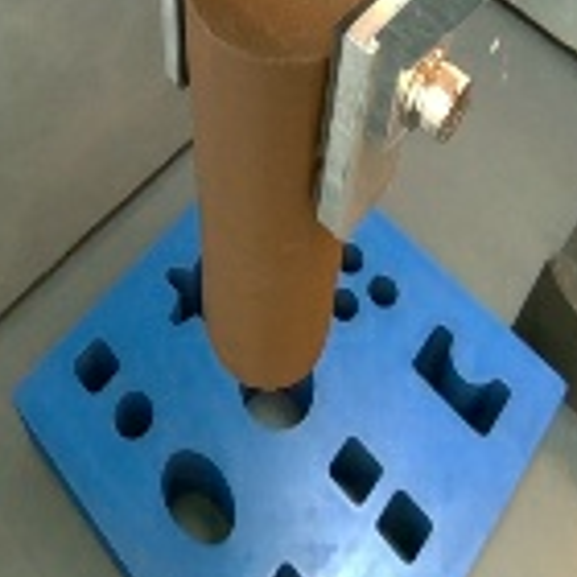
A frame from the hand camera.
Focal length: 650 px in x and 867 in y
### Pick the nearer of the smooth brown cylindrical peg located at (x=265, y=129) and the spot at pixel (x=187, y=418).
the smooth brown cylindrical peg located at (x=265, y=129)

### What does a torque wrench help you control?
It helps you control how tightly a nut or bolt is turned.

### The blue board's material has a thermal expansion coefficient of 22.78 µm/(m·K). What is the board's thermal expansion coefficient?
The board's thermal expansion coefficient is 22.78 µm/(m·K).

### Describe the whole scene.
A brown cylinder is held between metal gripper fingers above a blue board with holes of various shapes. The board rests on a plain grey-brown surface, and a shiny bolt is visible on the gripper.

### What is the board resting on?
A grey-brown surface

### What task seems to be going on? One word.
Insertion

